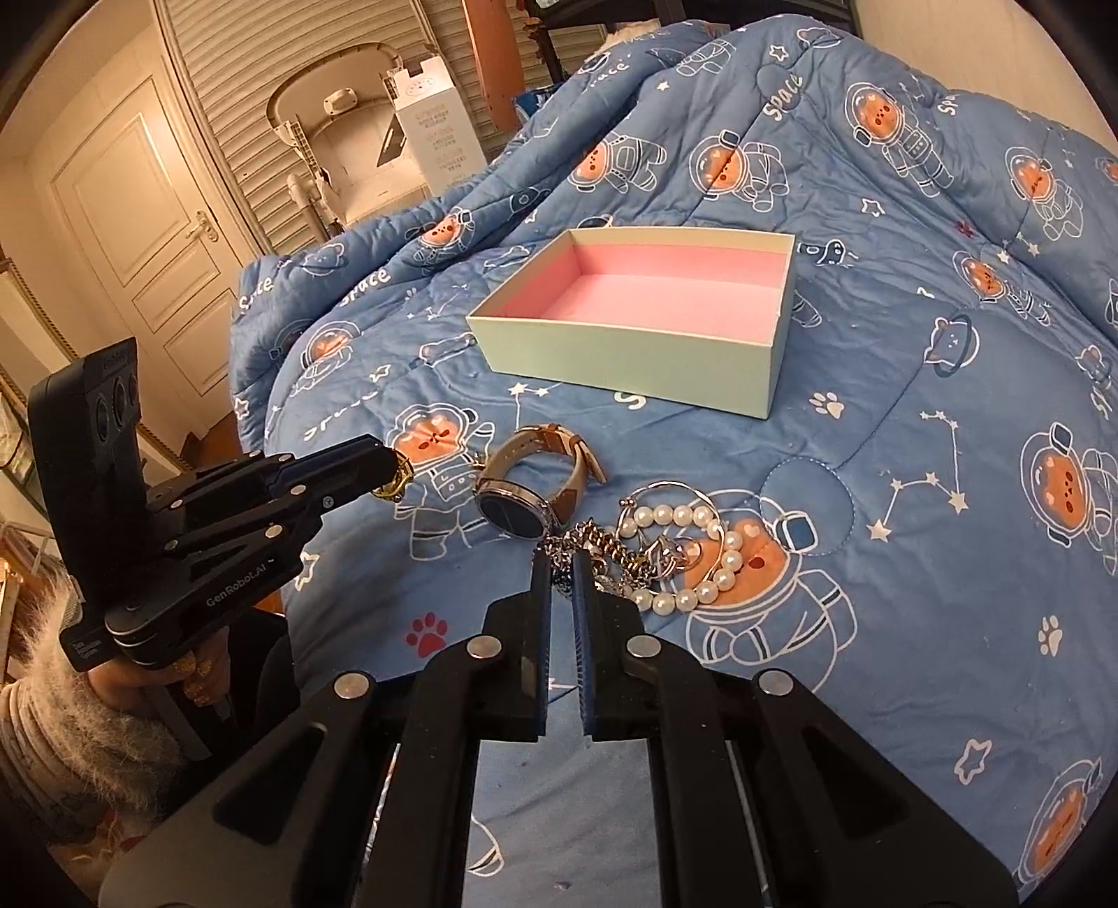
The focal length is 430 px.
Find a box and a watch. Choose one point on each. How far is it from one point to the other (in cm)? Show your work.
Box: pixel (673, 313), depth ≈ 30.5 cm
Watch: pixel (514, 508), depth ≈ 20.1 cm
Difference in the image plane ≈ 16.9 cm
Depth difference = 30.5 - 20.1 = 10.4 cm
Total distance = √(difference in the image plane² + depth difference²) = √(16.9² + 10.4²) = 19.8 cm
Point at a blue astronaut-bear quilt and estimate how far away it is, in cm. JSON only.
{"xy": [917, 502], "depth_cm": 15.7}
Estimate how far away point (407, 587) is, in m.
0.201
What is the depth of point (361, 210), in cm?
111.8
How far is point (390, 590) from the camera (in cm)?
20.1
